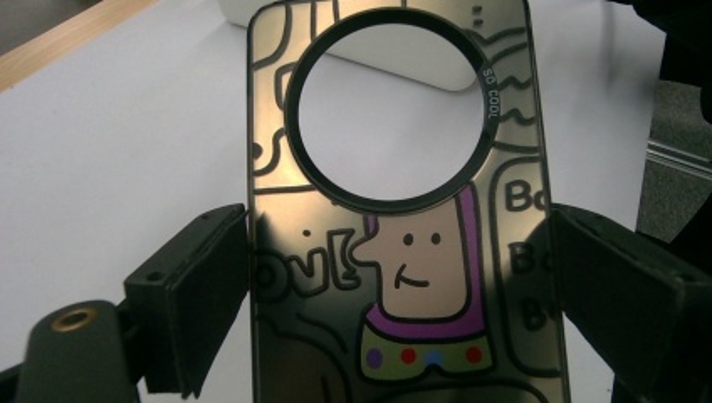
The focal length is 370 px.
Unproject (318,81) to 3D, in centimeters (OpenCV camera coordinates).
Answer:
(-3.4, -10.7, 32.4)

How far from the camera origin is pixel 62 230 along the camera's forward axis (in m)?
0.242

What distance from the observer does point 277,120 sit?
93 millimetres

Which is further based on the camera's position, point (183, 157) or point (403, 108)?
point (403, 108)

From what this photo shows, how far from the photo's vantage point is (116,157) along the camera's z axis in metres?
0.278

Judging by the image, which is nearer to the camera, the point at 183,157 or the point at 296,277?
the point at 296,277

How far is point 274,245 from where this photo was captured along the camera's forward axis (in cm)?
9.0

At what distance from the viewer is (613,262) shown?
0.214ft

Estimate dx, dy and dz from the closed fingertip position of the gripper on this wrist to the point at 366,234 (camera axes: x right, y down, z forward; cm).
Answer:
(-0.7, 0.0, -2.6)

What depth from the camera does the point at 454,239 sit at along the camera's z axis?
8.6 cm

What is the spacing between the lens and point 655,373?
5.8 cm

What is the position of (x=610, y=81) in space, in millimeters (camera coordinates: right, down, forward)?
(223, -106, 318)

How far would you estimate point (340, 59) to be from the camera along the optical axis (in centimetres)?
34.0

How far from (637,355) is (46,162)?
1.181ft

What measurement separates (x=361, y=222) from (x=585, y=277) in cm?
4.9

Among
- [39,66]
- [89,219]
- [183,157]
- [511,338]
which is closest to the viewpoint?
[511,338]

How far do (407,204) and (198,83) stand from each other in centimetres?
30.1

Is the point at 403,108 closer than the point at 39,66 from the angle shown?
Yes

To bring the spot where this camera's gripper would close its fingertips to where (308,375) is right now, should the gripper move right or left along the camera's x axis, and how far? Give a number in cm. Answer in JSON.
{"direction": "left", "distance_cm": 2.1}

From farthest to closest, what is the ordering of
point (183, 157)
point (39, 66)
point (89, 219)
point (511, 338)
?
1. point (39, 66)
2. point (183, 157)
3. point (89, 219)
4. point (511, 338)

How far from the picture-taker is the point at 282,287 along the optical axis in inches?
3.49

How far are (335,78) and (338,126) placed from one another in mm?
60

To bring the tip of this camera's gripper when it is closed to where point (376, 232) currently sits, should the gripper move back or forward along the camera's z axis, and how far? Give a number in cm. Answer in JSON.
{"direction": "back", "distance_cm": 2.6}

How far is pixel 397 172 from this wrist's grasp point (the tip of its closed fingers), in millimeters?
158

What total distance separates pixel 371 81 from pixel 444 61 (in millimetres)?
66

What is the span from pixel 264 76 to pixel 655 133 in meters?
1.278

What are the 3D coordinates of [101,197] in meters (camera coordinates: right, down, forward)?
(-0.181, -0.003, 0.257)
